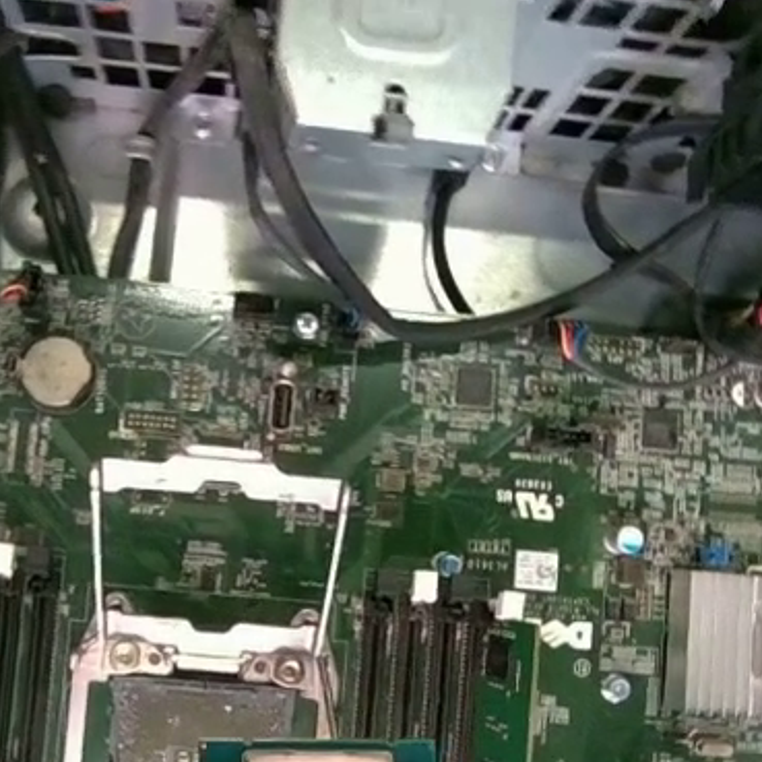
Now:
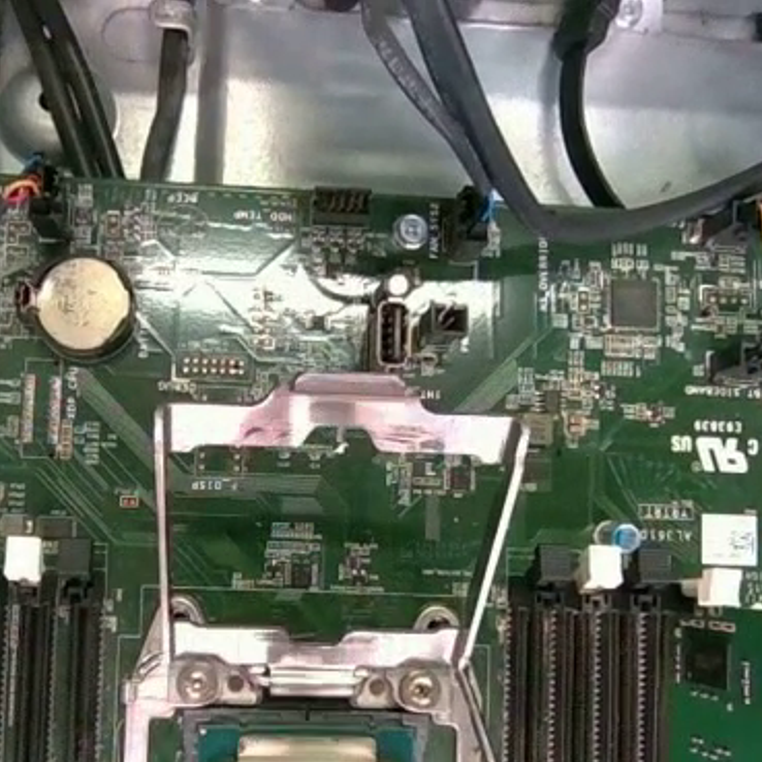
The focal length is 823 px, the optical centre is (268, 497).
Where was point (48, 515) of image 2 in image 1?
[22, 527]
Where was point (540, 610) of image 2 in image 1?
[382, 616]
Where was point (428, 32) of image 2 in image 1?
[293, 215]
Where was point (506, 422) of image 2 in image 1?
[338, 485]
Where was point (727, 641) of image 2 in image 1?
[509, 645]
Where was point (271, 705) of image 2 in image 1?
[179, 675]
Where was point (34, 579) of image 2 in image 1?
[7, 574]
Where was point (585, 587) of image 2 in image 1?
[412, 601]
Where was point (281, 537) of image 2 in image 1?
[195, 552]
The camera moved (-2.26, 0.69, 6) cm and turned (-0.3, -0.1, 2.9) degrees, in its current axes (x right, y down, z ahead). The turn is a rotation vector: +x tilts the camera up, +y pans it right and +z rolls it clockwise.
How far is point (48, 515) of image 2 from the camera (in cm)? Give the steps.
Same point in image 1: (22, 527)
Lens distortion: small
Corrected for the turn = (22, 527) rotated by (0.3, 0.1, -2.9) degrees = (25, 535)
Shift in x = 25 − 48 = -23 px
Pixels from centre = 25 − 268 = -243 px
Depth = (focal length × move right − pixels from centre × move ahead) / shift = (823 × (-2.26) − (-243) × 6) / (-23) = (-1859.98 − (-1458)) / (-23) = -401.98 / (-23) = 17.5 cm
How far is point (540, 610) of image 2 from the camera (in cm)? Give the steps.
Same point in image 1: (382, 616)
Lens distortion: small
Corrected for the turn = (382, 616) rotated by (0.3, 0.1, -2.9) degrees = (389, 606)
Shift in x = 389 − 540 = -151 px
Pixels from centre = 389 − 268 = 121 px
Depth = (focal length × move right − pixels from centre × move ahead) / shift = (823 × (-2.26) − 121 × 6) / (-151) = (-1859.98 − 726) / (-151) = -2585.98 / (-151) = 17.1 cm
